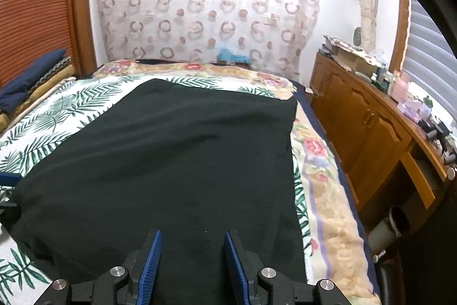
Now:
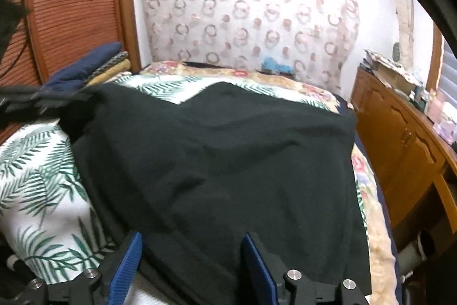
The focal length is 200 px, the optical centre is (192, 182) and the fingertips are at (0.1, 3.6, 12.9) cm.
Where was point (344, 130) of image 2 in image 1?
[276, 116]
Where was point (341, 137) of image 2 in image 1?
[271, 123]
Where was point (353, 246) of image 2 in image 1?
[279, 242]
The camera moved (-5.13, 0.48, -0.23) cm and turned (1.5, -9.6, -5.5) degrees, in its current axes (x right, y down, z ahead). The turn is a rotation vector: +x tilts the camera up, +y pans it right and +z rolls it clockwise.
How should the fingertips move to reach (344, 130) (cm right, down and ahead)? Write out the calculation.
Same point in image 1: (276, 116)
Lens distortion: too large to triangulate
Estimated depth ~ 20.3 cm
Right of the camera ~ 20.4 cm
Down from the camera ~ -6.9 cm
Offset = (right, down, depth) - fingertips = (20.4, -6.9, 20.3) - (0.1, 3.6, 12.9) = (20.3, -10.5, 7.4) cm
Between the fingers? no
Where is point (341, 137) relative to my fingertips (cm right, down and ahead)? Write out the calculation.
Same point in image 1: (271, 123)
Lens distortion: too large to triangulate
Estimated depth ~ 20.1 cm
Right of the camera ~ 19.4 cm
Down from the camera ~ -5.8 cm
Offset = (right, down, depth) - fingertips = (19.4, -5.8, 20.1) - (0.1, 3.6, 12.9) = (19.3, -9.4, 7.2) cm
Between the fingers? no
